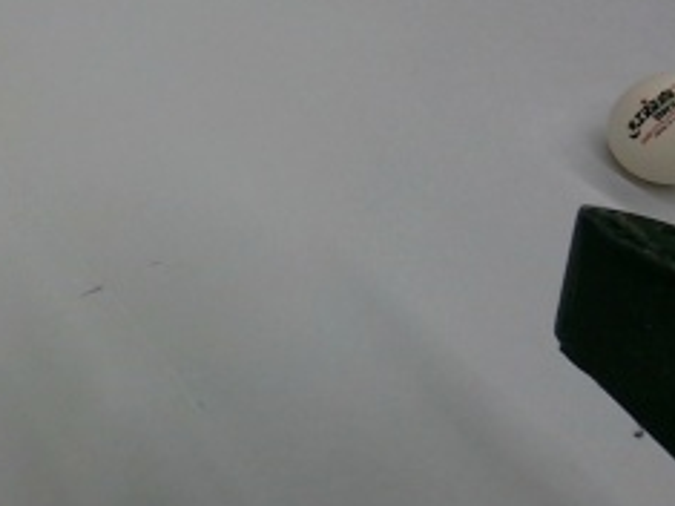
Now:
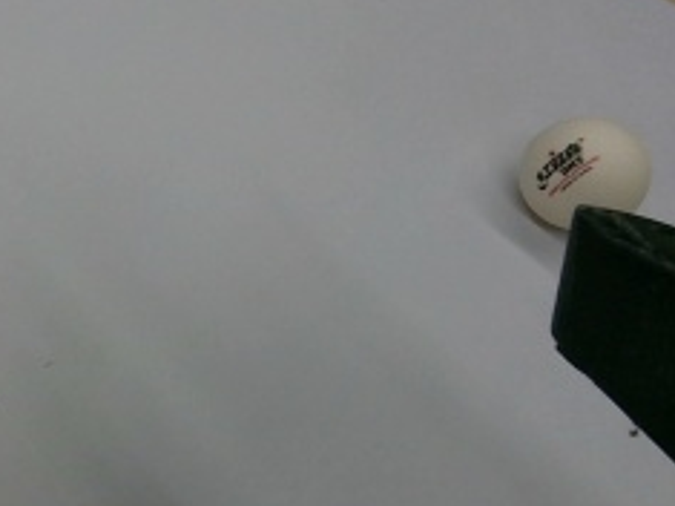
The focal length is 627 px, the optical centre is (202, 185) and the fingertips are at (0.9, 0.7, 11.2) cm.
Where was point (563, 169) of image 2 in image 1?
[657, 115]
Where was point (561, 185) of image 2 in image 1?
[654, 131]
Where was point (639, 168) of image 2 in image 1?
out of view
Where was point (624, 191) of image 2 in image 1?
out of view
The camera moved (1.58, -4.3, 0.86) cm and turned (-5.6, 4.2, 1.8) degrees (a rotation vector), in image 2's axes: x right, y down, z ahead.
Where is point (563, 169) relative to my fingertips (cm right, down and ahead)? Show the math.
In image 1: (657, 115)
Lens distortion: small
Corrected for the turn = (657, 115) rotated by (5.6, -4.2, -1.8) degrees = (594, 44)
Disparity in y = 44 - 169 = -125 px
Pixels from centre = 44 - 185 = -141 px
Depth = (focal length * move down - pixels from centre * move ahead) / disparity = (627 * (-4.3) - (-141) * 0.86) / (-125) = (-2696.1 - (-121.26)) / (-125) = -2574.84 / (-125) = 20.6 cm
Right of the camera = (x - centre x) * depth / focal length = (563 - 202) * 20.6 / 627 = 11.9 cm
Down from the camera = (y - centre y) * depth / focal length = (169 - 185) * 20.6 / 627 = -0.5 cm
From the fingertips = (right, down, depth) - fingertips = (11.9, -0.5, 20.6) - (0.9, 0.7, 11.2) = (11.0, -1.2, 9.4) cm
Is that point where the fingertips would close? no
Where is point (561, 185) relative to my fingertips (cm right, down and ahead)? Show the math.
In image 1: (654, 131)
Lens distortion: small
Corrected for the turn = (654, 131) rotated by (5.6, -4.2, -1.8) degrees = (590, 60)
Disparity in y = 60 - 185 = -125 px
Pixels from centre = 60 - 185 = -125 px
Depth = (focal length * move down - pixels from centre * move ahead) / disparity = (627 * (-4.3) - (-125) * 0.86) / (-125) = (-2696.1 - (-107.5)) / (-125) = -2588.6 / (-125) = 20.7 cm
Right of the camera = (x - centre x) * depth / focal length = (561 - 202) * 20.7 / 627 = 11.9 cm
Down from the camera = (y - centre y) * depth / focal length = (185 - 185) * 20.7 / 627 = 0.0 cm
From the fingertips = (right, down, depth) - fingertips = (11.9, 0.0, 20.7) - (0.9, 0.7, 11.2) = (11.0, -0.7, 9.5) cm
Is that point where the fingertips would close? no
